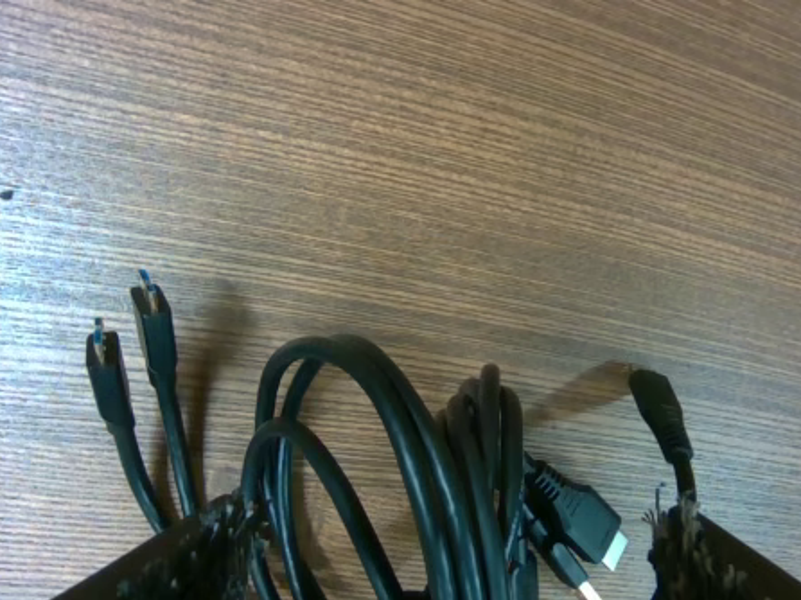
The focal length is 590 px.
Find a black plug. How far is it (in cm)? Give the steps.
Location: (575, 512)
Endpoints: (555, 540), (589, 487)
Span in pixels = sqrt((589 - 555)**2 + (540 - 487)**2) = 63 px
Actual span ~ 2.3 cm
Depth = focal length * actual span / span in pixels = 590 * 2.3 / 63 = 21.5 cm
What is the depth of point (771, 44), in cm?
24.7
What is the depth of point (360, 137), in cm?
20.3
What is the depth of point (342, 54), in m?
0.202
